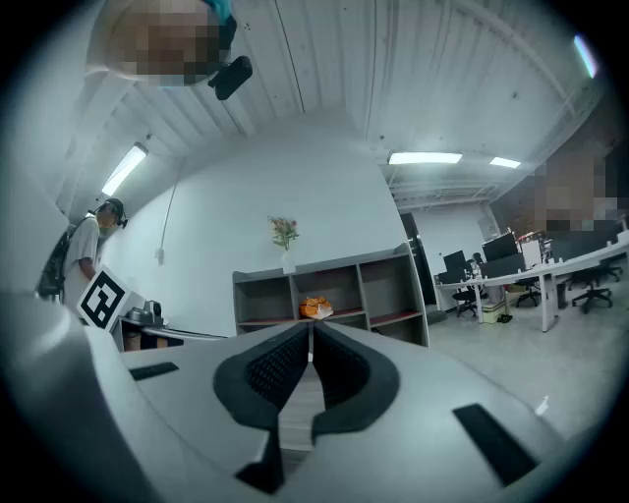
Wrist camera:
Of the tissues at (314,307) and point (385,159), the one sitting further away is point (385,159).
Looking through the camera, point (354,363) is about 6.2 cm away.
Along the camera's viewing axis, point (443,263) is 299.9 cm out.
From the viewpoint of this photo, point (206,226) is 101.1 cm away.
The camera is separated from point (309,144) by 107.8 cm.
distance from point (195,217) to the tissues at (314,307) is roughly 123.9 cm
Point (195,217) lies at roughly 106.5 cm from the camera.
